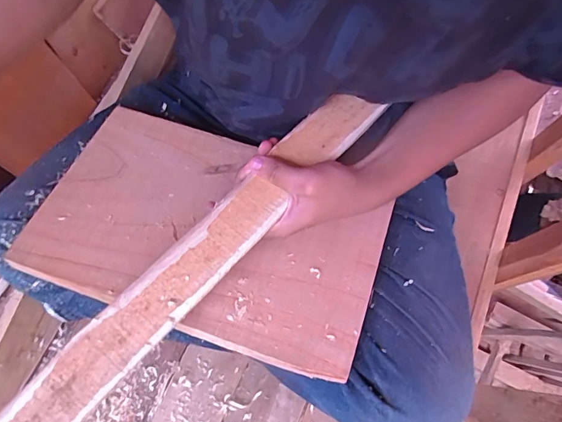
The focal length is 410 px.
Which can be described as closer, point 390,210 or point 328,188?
point 328,188

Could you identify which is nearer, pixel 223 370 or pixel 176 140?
pixel 176 140

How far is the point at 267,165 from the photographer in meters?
0.342

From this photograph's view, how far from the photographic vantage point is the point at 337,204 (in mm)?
348

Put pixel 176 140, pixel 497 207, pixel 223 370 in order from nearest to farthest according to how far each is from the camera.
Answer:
1. pixel 176 140
2. pixel 223 370
3. pixel 497 207

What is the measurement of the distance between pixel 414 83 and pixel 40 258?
1.169 ft

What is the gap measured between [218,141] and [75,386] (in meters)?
0.268

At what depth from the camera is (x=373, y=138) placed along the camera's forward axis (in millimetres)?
412

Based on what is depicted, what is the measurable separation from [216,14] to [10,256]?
283 mm

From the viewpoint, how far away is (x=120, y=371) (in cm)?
28.9

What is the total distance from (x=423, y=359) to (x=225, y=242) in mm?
191

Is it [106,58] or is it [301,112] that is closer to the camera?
[301,112]

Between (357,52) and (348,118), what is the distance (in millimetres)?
98

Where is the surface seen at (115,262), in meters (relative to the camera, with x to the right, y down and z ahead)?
(-0.151, 0.047, 0.368)

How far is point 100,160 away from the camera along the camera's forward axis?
429 millimetres

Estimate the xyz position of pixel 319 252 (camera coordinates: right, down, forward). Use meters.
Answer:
(0.036, 0.039, 0.378)

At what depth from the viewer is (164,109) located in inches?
19.62

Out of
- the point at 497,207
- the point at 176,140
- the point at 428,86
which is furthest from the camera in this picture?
the point at 497,207

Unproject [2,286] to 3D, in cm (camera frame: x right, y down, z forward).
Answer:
(-40.1, 10.8, 57.8)

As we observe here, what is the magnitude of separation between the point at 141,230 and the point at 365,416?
262mm

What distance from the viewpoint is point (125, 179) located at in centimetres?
41.9

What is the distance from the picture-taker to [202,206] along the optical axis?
40.2 cm

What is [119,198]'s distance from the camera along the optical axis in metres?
0.405
